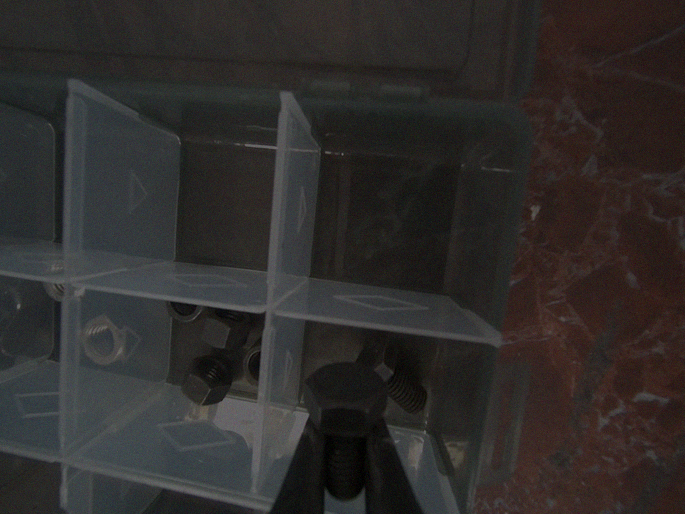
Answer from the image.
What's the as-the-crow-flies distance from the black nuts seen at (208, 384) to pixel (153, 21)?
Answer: 17.2cm
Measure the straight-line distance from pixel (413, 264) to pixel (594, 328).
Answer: 8.9cm
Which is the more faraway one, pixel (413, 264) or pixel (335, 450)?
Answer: pixel (413, 264)
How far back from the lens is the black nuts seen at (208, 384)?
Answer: 13.7cm
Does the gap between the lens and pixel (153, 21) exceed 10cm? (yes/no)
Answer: yes
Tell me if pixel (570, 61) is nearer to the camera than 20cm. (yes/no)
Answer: yes
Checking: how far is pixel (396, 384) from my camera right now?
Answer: 13.5cm
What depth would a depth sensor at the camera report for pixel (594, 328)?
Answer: 13.7cm
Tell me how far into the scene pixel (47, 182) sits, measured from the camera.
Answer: 15.4cm
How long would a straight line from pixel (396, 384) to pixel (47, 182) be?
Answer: 20.6cm
